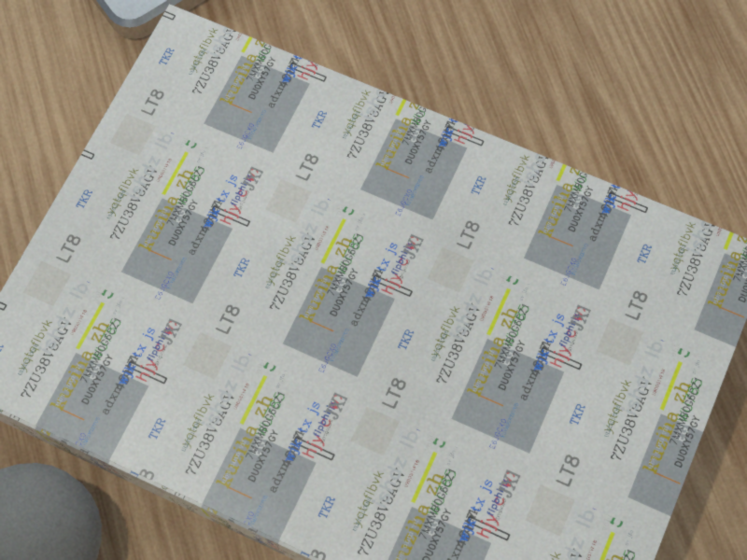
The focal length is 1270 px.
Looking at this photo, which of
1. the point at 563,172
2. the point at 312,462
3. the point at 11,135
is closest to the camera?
the point at 312,462

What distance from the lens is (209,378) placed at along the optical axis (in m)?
0.384

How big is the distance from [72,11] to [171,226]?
110 millimetres

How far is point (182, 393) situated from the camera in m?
0.383

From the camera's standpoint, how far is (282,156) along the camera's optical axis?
0.408 meters

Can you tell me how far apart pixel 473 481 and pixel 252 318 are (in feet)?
0.274

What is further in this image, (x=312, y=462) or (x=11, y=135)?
(x=11, y=135)

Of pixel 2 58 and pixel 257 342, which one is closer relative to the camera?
pixel 257 342

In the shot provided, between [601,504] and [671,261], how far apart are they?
0.262 feet

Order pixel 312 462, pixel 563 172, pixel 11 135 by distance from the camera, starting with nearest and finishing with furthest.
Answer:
pixel 312 462 → pixel 563 172 → pixel 11 135

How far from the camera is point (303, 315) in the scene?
390 millimetres

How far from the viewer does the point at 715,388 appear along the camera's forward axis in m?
0.381

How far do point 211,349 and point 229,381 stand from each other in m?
0.012

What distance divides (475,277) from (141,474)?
11.8 centimetres

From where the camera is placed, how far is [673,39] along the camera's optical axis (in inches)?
17.85

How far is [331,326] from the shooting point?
0.389 meters

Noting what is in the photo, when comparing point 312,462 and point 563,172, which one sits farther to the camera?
point 563,172

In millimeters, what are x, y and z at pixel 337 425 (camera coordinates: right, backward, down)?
(-11, -379, 43)

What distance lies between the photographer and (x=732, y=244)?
1.299 feet

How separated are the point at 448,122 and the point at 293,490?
129 millimetres

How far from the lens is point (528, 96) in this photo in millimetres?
447

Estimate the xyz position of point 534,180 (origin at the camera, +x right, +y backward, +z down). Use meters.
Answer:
(0.051, -0.404, -0.032)

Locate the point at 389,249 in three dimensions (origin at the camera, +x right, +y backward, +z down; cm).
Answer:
(0.5, -39.7, -1.0)
